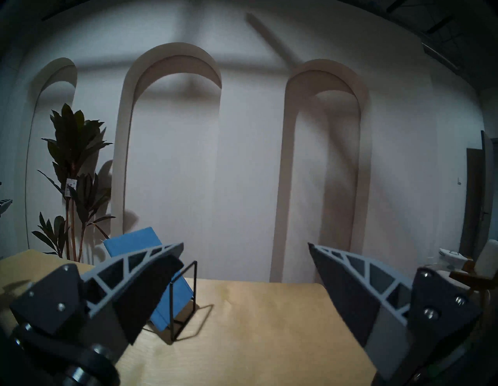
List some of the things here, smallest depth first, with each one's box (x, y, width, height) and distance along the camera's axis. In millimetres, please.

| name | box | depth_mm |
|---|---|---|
| blue book | [104, 227, 89, 104] | 444 |
| green potted plant | [38, 104, 74, 157] | 1094 |

